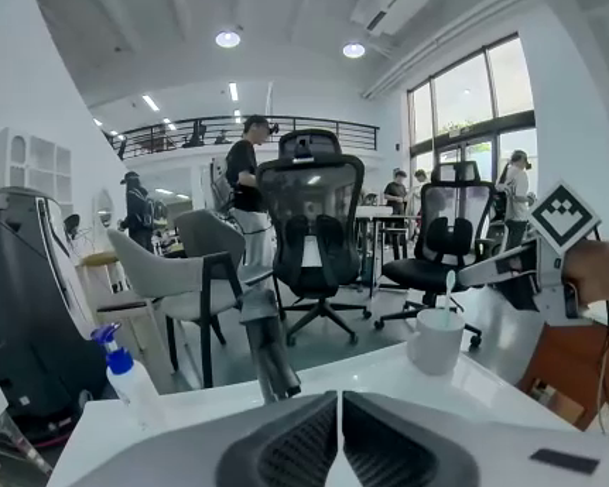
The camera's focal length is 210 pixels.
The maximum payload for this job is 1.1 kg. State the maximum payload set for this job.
1.1 kg

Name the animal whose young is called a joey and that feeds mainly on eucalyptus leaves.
The koala

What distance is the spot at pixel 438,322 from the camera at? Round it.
11 inches.

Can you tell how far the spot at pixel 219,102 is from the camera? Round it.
217 inches.

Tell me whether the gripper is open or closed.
The gripper looks closed or nearly closed, with only a narrow gap between its fingers.

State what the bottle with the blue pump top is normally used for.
It is normally used to dispense a liquid such as soap or lotion.

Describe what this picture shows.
A gripper is held over a white table with a pump bottle and a mug on it, in a bright room with office chairs and several people in the background.

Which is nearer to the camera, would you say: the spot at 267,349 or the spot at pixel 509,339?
The spot at 267,349.

